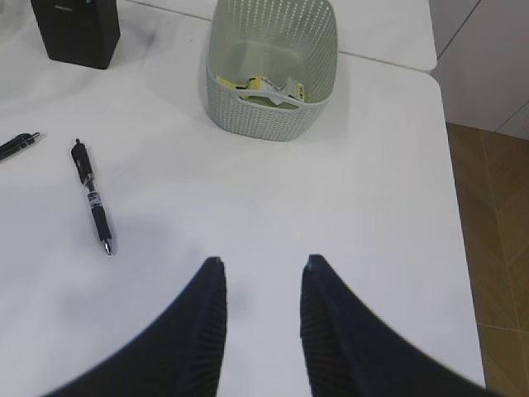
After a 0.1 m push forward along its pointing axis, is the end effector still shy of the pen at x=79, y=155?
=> Yes
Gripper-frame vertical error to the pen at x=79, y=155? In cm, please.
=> down by 8.7
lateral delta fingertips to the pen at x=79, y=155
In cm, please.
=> left by 19.7
